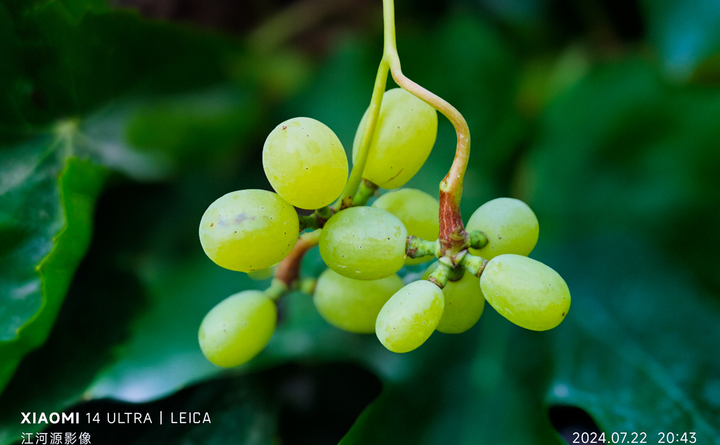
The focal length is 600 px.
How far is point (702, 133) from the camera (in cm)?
18.5
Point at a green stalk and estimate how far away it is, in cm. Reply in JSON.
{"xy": [364, 138], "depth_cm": 11.7}
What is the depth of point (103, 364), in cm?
16.0
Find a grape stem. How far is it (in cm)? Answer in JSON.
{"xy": [295, 259], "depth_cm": 13.3}
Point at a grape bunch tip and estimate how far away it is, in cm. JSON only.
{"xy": [370, 240], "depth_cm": 10.8}
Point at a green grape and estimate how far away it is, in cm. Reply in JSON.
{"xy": [398, 139], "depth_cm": 11.8}
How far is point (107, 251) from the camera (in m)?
0.185
